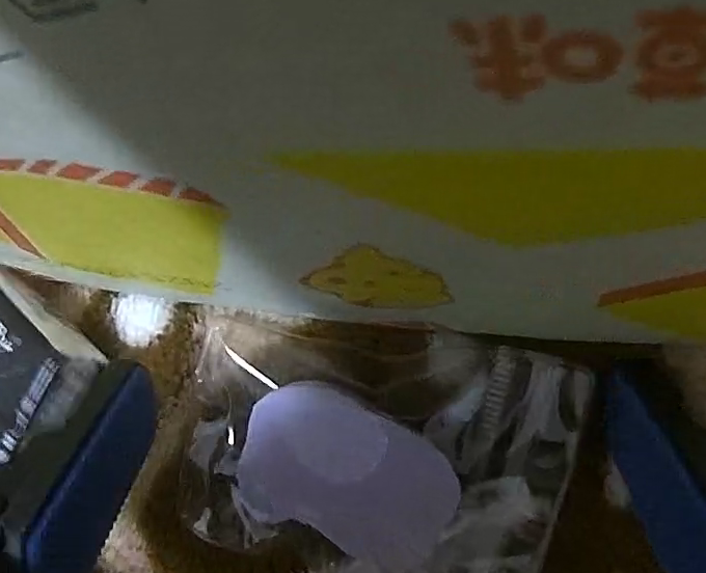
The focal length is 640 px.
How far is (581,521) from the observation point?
0.10 metres

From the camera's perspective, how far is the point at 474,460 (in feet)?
0.37

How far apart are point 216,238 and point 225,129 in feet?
0.11

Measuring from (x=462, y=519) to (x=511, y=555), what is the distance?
1.1 cm

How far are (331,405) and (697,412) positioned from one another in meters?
0.07

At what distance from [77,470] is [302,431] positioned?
0.137 feet

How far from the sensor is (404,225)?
0.230 ft

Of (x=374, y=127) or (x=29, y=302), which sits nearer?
(x=374, y=127)

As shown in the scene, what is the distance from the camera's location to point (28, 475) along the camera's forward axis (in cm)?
8.2

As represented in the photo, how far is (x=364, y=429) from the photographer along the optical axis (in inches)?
4.36

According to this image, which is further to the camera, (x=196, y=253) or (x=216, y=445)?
(x=216, y=445)

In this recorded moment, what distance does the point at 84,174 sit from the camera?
0.238 feet

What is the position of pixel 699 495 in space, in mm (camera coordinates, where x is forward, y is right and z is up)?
(76, 47, -30)

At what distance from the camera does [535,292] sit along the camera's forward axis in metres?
0.09

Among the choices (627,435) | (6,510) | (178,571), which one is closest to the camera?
(6,510)

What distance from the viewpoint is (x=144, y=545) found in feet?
0.43

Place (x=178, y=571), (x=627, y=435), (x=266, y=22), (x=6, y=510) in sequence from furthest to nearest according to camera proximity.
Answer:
1. (x=178, y=571)
2. (x=627, y=435)
3. (x=6, y=510)
4. (x=266, y=22)

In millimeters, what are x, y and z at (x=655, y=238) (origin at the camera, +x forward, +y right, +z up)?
(63, 32, 4)

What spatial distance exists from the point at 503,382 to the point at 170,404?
72 millimetres

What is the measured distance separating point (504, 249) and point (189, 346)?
87mm

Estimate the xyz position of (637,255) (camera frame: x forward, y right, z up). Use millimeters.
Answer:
(68, 32, 3)

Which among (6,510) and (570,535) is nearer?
(6,510)

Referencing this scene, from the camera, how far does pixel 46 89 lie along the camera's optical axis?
5.3 cm
